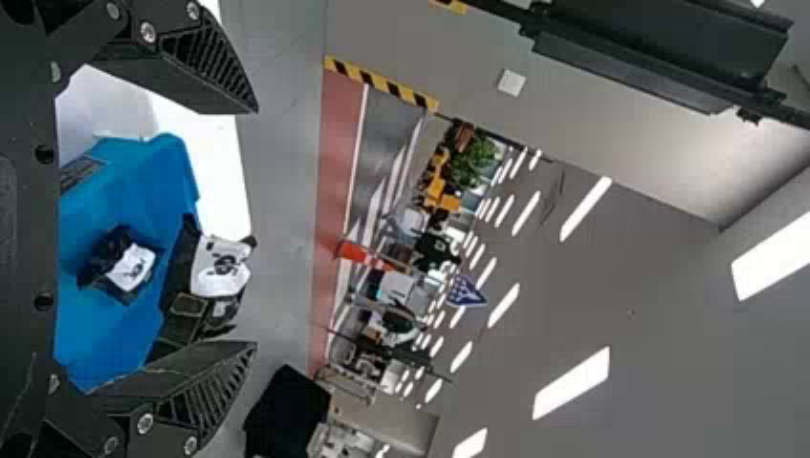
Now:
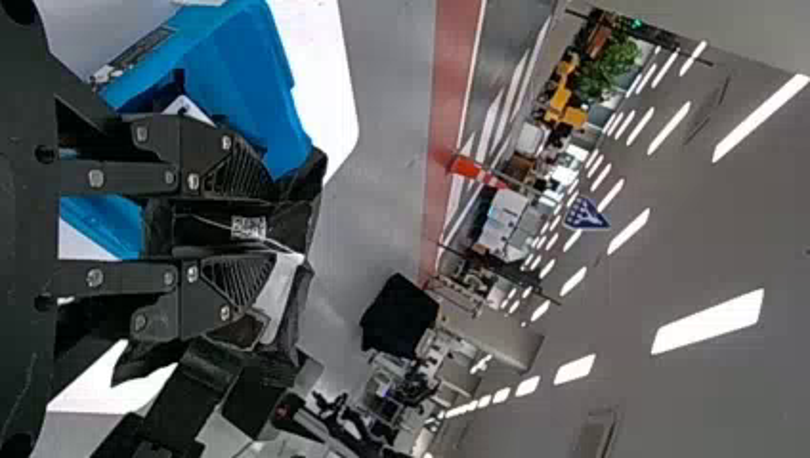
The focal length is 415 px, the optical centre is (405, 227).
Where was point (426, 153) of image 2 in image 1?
[314, 239]
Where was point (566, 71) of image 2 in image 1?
[439, 163]
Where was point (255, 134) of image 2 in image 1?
[155, 238]
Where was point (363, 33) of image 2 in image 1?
[251, 130]
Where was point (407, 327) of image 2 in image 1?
[296, 425]
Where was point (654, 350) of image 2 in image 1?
[535, 415]
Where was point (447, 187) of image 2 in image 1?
[335, 272]
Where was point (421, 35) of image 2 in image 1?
[307, 132]
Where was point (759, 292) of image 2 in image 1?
[606, 351]
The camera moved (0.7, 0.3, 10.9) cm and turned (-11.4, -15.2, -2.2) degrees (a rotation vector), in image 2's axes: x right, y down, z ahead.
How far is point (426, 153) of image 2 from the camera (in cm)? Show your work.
In image 1: (314, 239)
Lens distortion: small
Without the rotation = (314, 239) rotated by (11.4, 15.2, 2.2) degrees = (427, 155)
Parallax in y = 155 - 153 = 2 px, too small to triangulate
Estimated depth ≈ 403.2 cm
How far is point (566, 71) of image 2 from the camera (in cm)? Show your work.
In image 1: (439, 163)
Lens distortion: small
Without the rotation = (439, 163) rotated by (11.4, 15.2, 2.2) degrees = (565, 71)
Parallax in x = 565 - 566 = -1 px, too small to triangulate
Estimated depth ≈ 880.5 cm
